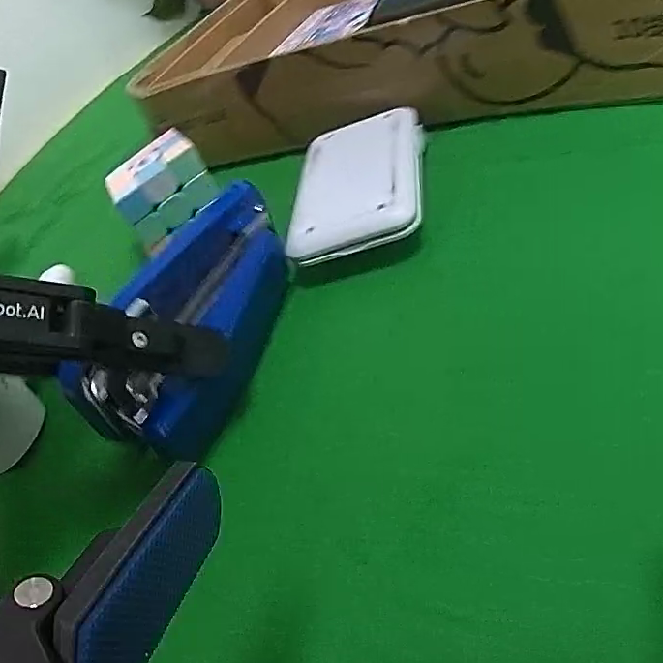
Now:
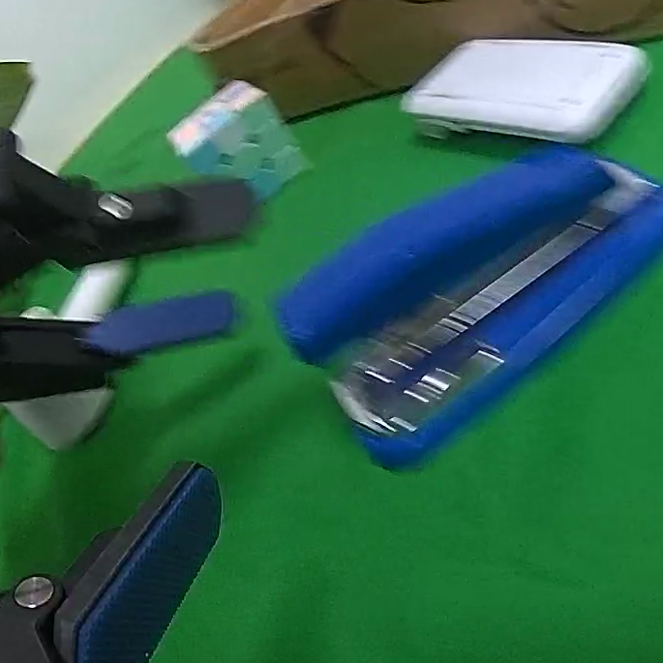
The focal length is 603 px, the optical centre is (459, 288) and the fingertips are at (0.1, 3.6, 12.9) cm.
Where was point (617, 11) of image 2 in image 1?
[527, 83]
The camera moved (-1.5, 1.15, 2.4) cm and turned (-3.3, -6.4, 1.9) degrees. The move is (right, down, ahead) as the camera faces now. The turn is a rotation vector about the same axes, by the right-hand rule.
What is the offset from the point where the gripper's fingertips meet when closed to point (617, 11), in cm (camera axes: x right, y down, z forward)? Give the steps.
Match in image 1: (527, 83)
Lens distortion: too large to triangulate
Depth by eye ≈ 29.3 cm
Right of the camera ≈ 8.6 cm
Down from the camera ≈ -15.0 cm
Offset = (right, down, depth) - fingertips = (8.6, -15.0, 29.3) - (0.1, 3.6, 12.9) = (8.5, -18.6, 16.4) cm
Between the fingers? no
